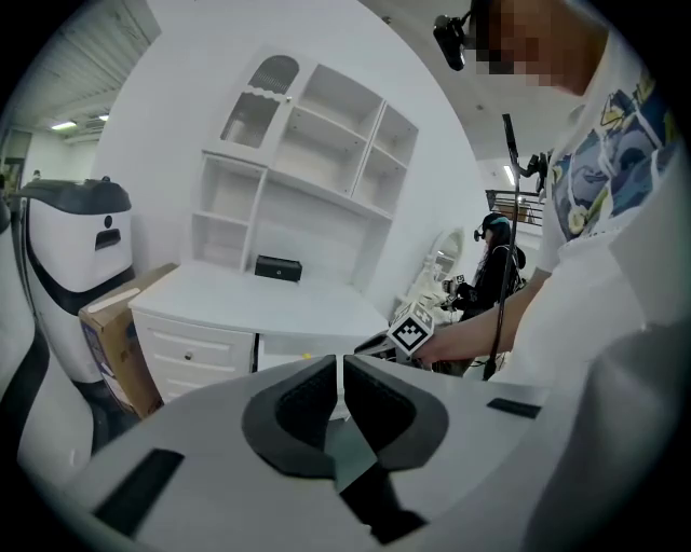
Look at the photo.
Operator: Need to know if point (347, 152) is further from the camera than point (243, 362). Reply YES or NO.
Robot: YES
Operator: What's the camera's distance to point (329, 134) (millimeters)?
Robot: approx. 661 mm
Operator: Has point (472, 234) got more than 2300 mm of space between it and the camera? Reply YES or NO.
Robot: NO
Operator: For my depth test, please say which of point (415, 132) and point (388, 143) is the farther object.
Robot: point (388, 143)
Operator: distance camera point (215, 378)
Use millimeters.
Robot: approx. 397 mm
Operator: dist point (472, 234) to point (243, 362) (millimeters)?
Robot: approx. 2268 mm
